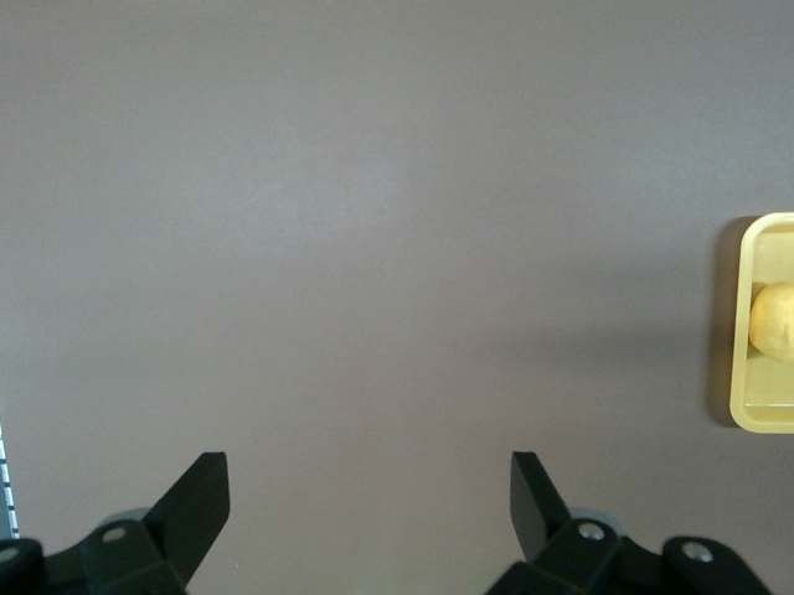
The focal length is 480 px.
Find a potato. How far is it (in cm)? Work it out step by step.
Location: (774, 320)
Endpoints: (771, 284), (771, 357)
Size in the image = 357 − 284 = 73 px
True size ≈ 8.4 cm
Distance from the camera = focal length × true size / size in the image = 480 × 8.4 / 73 = 55.2 cm
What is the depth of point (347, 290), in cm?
63.3
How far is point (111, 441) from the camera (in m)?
0.714
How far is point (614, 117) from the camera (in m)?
0.561
